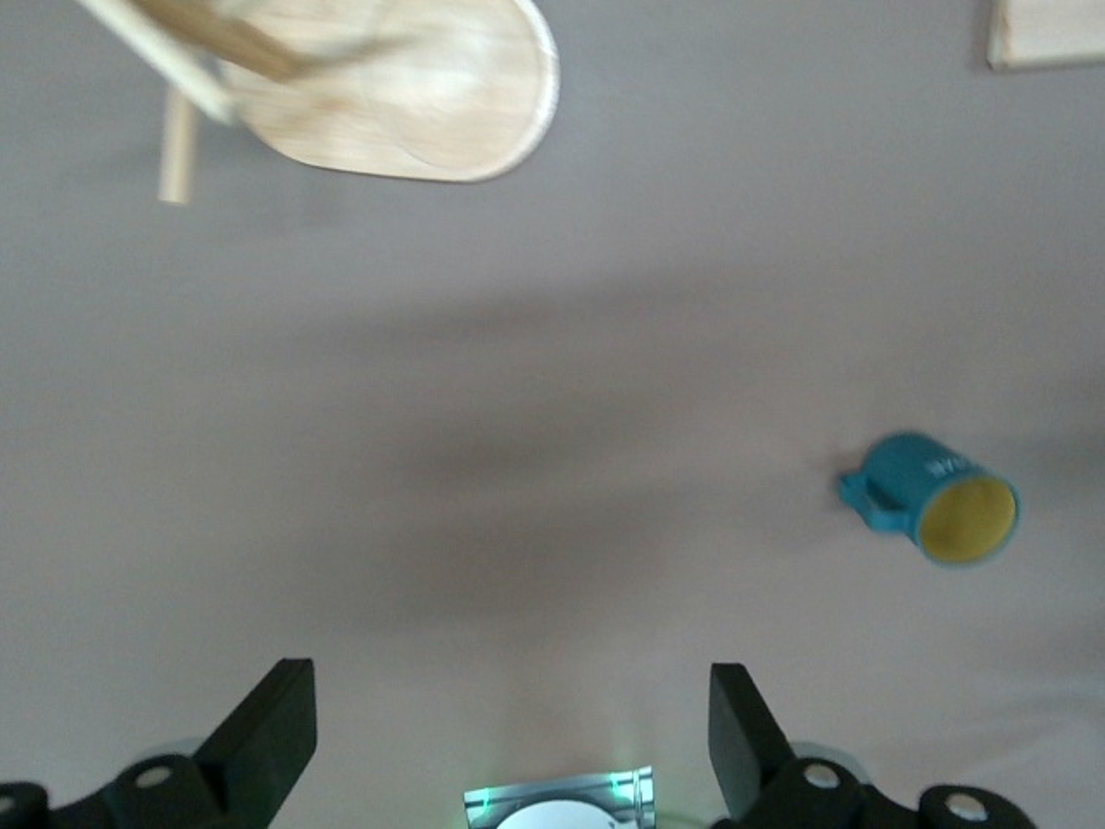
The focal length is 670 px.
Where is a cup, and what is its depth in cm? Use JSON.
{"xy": [915, 487], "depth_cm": 51.0}
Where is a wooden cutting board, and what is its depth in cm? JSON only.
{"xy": [439, 90], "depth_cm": 45.1}
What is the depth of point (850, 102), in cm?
47.5
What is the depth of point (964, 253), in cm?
52.0
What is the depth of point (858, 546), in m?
0.611
